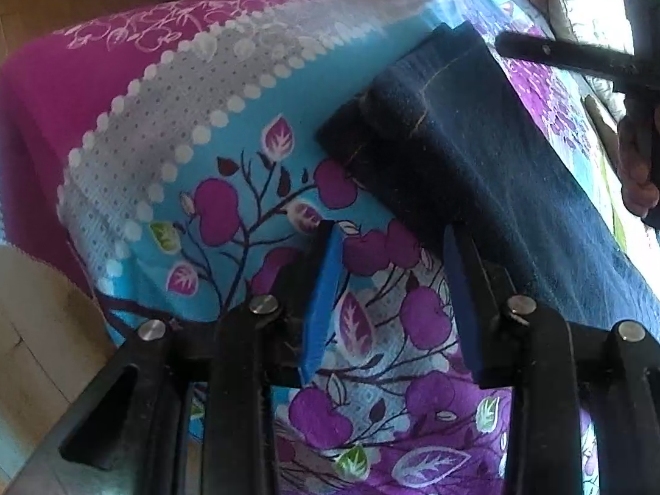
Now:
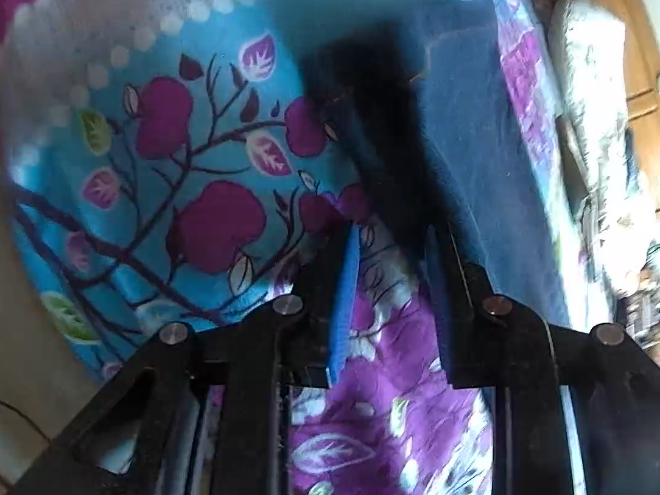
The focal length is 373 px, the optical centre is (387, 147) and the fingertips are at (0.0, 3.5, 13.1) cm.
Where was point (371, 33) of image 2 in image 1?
[364, 98]
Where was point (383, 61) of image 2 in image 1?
[377, 123]
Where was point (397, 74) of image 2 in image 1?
[398, 129]
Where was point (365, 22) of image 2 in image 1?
[358, 80]
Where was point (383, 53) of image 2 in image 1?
[376, 115]
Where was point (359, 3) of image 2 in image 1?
[352, 66]
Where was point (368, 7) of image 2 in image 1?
[361, 68]
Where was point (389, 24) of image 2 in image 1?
[375, 87]
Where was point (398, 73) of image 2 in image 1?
[399, 127]
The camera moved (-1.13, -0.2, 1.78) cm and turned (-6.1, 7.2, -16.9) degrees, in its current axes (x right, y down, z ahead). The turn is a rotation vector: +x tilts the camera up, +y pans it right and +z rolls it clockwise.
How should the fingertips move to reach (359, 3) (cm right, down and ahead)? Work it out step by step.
In image 1: (352, 66)
Lens distortion: small
Without the rotation = (352, 66) rotated by (6.1, -7.2, 16.9) degrees = (335, 8)
Shift in x = 335 - 359 = -24 px
Pixels from centre = 335 - 387 = -52 px
Depth = (focal length * move right - pixels from centre * move ahead) / shift = (373 * (-1.13) - (-52) * 1.78) / (-24) = (-421.49 - (-92.56)) / (-24) = -328.93 / (-24) = 13.7 cm
Right of the camera ~ -1.1 cm
Down from the camera ~ -5.6 cm
Offset = (right, down, depth) - fingertips = (-1.1, -5.6, 13.7) - (0.0, 3.5, 13.1) = (-1.1, -9.1, 0.6) cm
Between the fingers? no
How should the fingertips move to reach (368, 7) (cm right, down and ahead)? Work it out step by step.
In image 1: (361, 68)
Lens distortion: small
Without the rotation = (361, 68) rotated by (6.1, -7.2, 16.9) degrees = (344, 13)
Shift in x = 344 - 368 = -24 px
Pixels from centre = 344 - 387 = -43 px
Depth = (focal length * move right - pixels from centre * move ahead) / shift = (373 * (-1.13) - (-43) * 1.78) / (-24) = (-421.49 - (-76.54)) / (-24) = -344.95 / (-24) = 14.4 cm
Right of the camera ~ -0.8 cm
Down from the camera ~ -5.6 cm
Offset = (right, down, depth) - fingertips = (-0.8, -5.6, 14.4) - (0.0, 3.5, 13.1) = (-0.8, -9.1, 1.3) cm
Between the fingers? no
